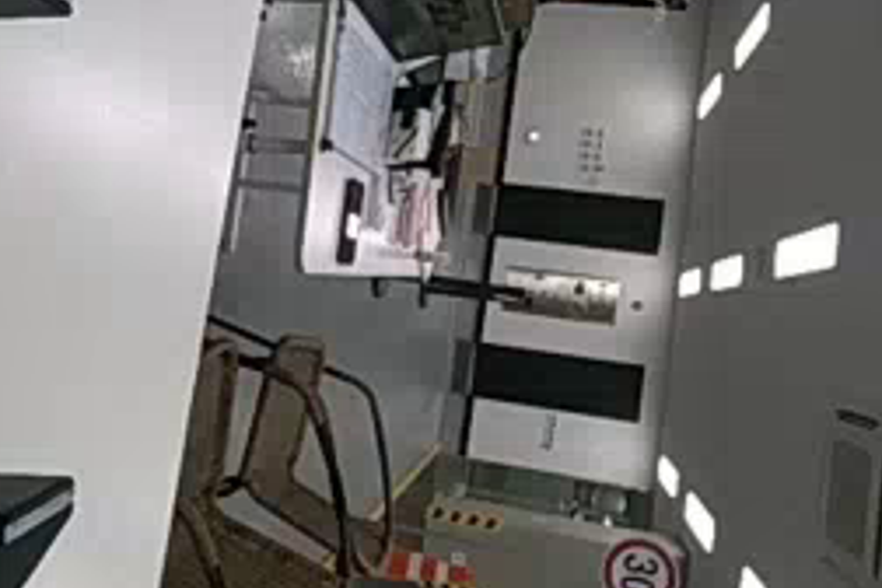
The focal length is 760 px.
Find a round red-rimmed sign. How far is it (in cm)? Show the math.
Location: (638, 575)
Opposite edges: (603, 579), (680, 579)
Apparent size = 680 - 603 = 77 px
True size: about 44.6 cm
Depth = focal length * true size / apparent size = 760 * 44.6 / 77 = 440.2 cm
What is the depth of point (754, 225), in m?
6.419
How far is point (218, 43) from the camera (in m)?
0.614
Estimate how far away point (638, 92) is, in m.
9.365
